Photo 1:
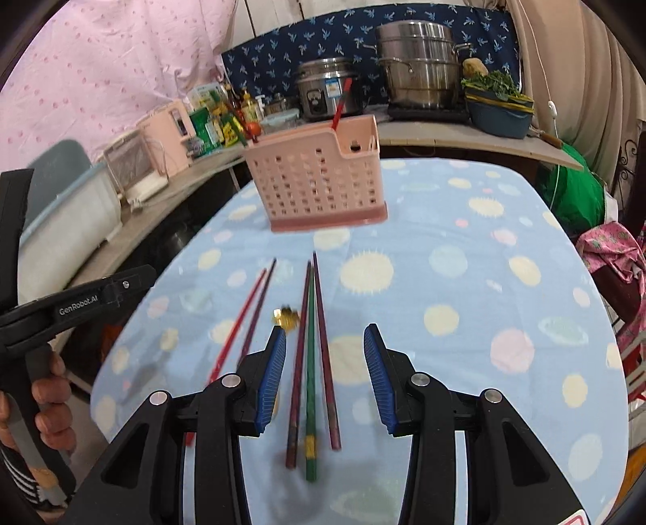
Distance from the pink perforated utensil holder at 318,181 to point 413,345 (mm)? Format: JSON {"answer_mm": 235}
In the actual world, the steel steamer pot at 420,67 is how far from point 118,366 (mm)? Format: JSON {"answer_mm": 995}
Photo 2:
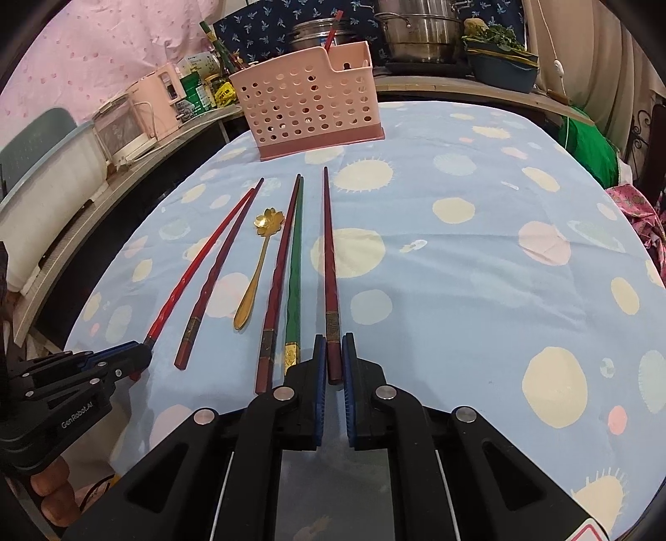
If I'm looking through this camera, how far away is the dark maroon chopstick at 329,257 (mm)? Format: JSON {"answer_mm": 177}
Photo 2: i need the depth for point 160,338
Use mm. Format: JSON {"answer_mm": 165}
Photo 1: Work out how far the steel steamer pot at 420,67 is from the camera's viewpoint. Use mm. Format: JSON {"answer_mm": 526}
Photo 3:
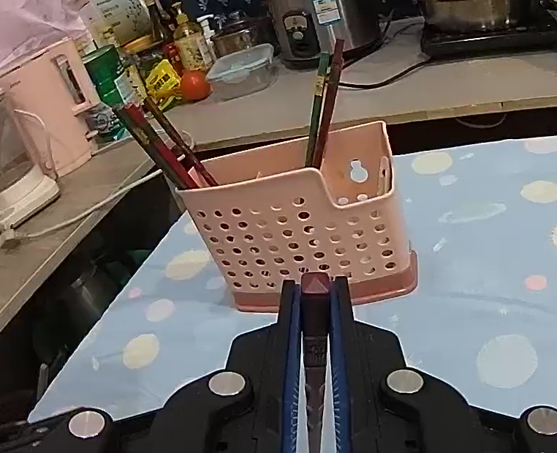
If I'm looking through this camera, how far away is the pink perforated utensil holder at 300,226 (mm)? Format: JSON {"answer_mm": 378}
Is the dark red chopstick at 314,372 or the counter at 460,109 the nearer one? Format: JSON {"answer": "dark red chopstick"}
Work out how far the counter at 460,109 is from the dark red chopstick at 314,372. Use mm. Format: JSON {"answer_mm": 592}
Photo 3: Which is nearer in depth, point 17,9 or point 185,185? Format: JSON {"answer": "point 185,185"}
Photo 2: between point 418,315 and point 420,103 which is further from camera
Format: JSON {"answer": "point 420,103"}
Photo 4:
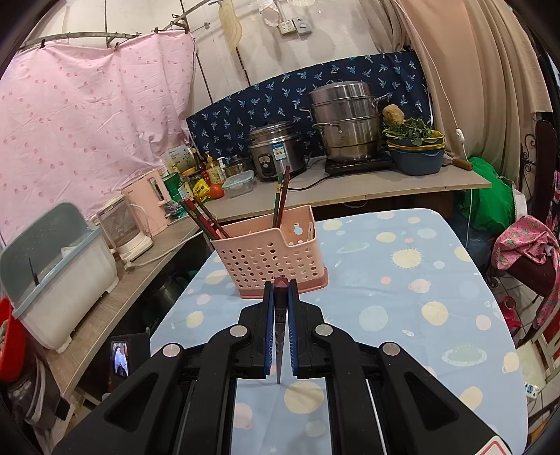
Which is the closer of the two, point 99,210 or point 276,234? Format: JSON {"answer": "point 276,234"}
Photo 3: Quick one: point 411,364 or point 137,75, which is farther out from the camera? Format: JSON {"answer": "point 137,75"}
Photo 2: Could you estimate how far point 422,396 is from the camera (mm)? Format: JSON {"answer_mm": 108}
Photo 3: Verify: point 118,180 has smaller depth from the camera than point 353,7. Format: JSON {"answer": true}
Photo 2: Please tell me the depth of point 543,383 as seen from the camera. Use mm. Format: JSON {"answer_mm": 91}
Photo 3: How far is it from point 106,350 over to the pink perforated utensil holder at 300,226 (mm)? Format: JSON {"answer_mm": 273}
